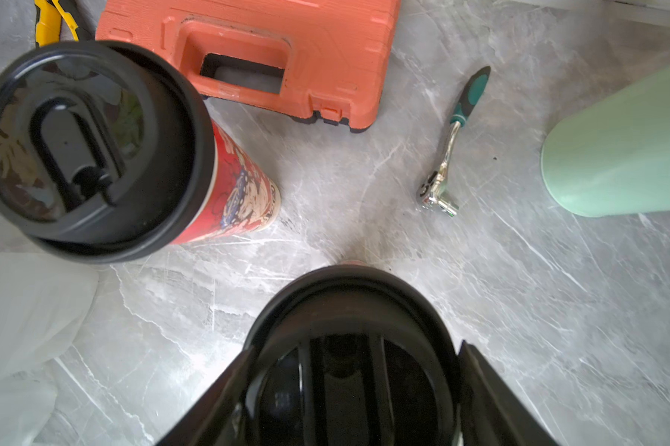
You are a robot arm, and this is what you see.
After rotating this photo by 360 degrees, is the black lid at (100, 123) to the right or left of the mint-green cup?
Left.
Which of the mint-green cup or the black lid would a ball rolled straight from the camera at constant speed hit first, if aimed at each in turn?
The black lid.
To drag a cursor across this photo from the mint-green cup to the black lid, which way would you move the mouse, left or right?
Left.
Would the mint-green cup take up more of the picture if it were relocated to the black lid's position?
Yes.
